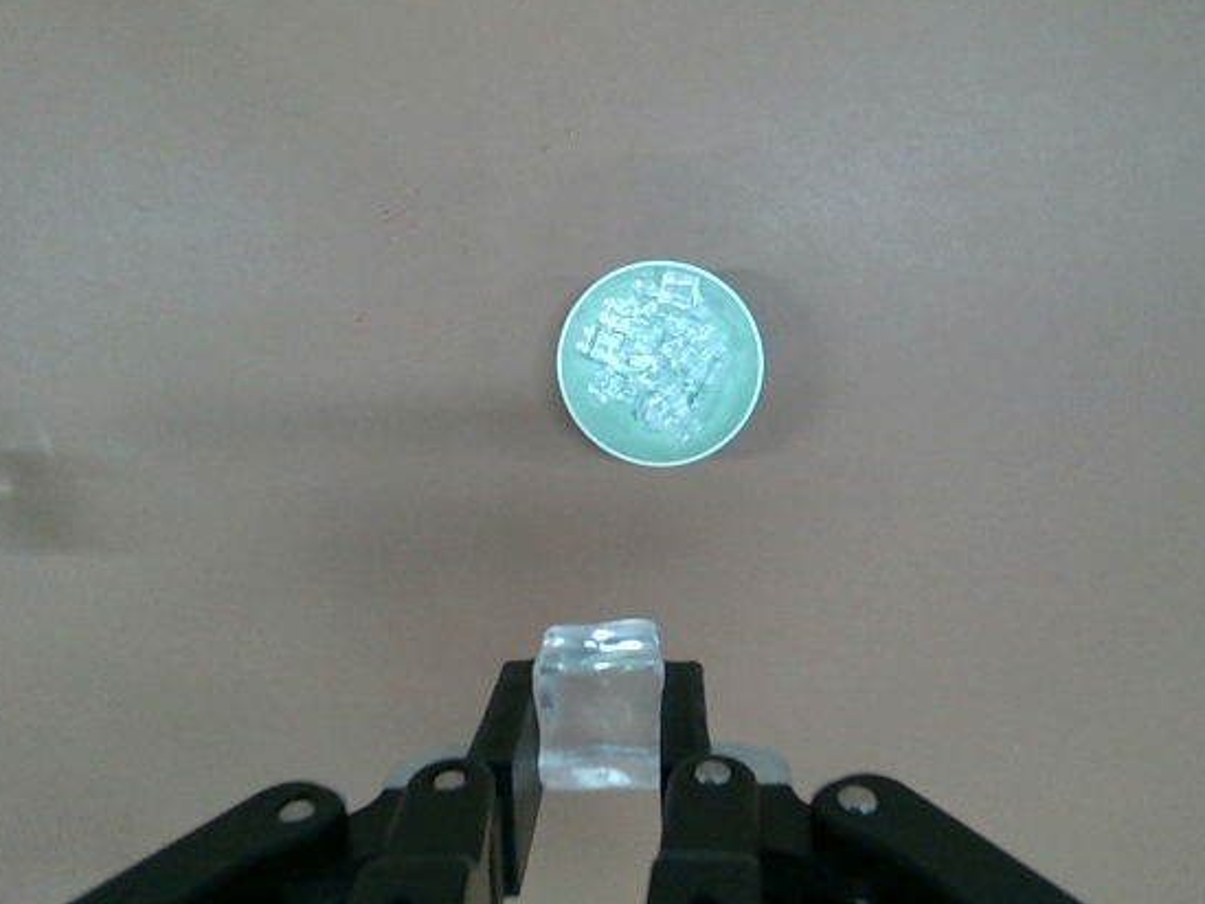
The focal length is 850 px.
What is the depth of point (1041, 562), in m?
0.603
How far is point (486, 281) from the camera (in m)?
0.606
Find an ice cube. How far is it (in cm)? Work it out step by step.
Pixel: (600, 674)
Edge pixels: (599, 624), (599, 788)
Apparent size = 788 - 624 = 164 px
True size ~ 2.9 cm
Depth = focal length * true size / apparent size = 850 * 2.9 / 164 = 15.0 cm
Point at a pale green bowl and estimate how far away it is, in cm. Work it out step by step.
Pixel: (727, 404)
Edge pixels: (556, 364), (762, 364)
Apparent size = 762 - 556 = 206 px
True size ~ 13.5 cm
Depth = focal length * true size / apparent size = 850 * 13.5 / 206 = 55.7 cm
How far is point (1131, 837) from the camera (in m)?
0.629
